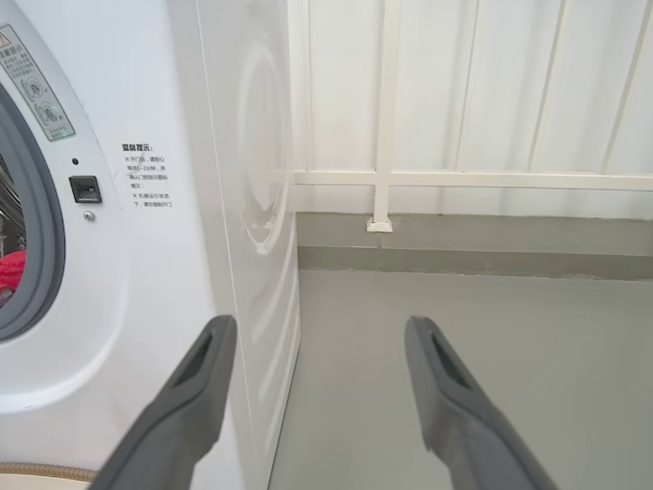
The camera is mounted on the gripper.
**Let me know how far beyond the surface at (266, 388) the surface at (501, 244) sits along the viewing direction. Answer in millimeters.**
671 mm

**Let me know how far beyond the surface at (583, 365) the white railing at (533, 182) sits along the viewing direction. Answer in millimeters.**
392 mm

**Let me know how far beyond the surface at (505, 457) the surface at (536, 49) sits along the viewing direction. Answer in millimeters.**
1131 mm

